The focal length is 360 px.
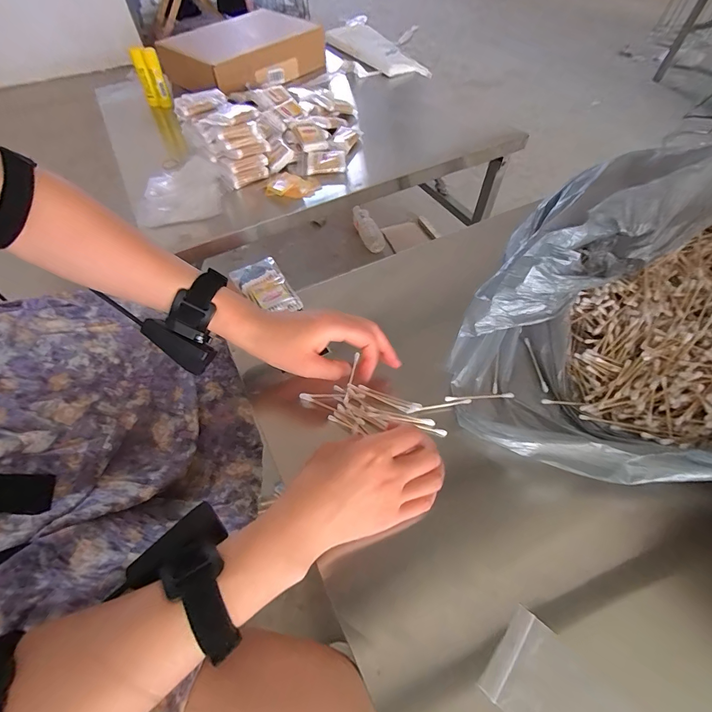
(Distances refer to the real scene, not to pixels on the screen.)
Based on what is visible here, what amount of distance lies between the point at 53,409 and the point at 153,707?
0.29 metres

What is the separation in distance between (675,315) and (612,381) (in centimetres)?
10.3

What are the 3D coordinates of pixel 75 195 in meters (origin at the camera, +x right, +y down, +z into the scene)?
(-0.234, -0.134, 0.288)

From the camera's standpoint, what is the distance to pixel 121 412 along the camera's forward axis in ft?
1.36

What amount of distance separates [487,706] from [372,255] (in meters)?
1.21

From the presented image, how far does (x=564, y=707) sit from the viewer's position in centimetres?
26.6

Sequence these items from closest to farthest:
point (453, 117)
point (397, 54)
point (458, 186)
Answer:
point (453, 117), point (397, 54), point (458, 186)

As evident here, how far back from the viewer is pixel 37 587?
26.0 cm

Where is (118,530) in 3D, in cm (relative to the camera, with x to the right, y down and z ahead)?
(-22.6, 16.6, 33.6)

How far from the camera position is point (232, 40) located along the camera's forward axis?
99.2 cm

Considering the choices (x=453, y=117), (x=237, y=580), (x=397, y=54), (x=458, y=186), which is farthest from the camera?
(x=458, y=186)

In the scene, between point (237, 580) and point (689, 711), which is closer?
point (237, 580)

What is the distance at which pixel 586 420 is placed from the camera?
381 mm

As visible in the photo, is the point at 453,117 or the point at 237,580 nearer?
the point at 237,580

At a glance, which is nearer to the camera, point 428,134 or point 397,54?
point 428,134

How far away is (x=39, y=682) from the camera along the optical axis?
0.19m

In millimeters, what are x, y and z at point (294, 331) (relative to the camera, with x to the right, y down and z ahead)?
(-57, -22, 327)

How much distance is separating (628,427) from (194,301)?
0.44 m

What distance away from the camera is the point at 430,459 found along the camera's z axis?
0.994ft

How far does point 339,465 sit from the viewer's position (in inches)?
11.02

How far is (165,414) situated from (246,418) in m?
0.10

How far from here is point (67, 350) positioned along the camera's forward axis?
0.39m

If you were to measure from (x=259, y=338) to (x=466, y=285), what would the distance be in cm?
87.5
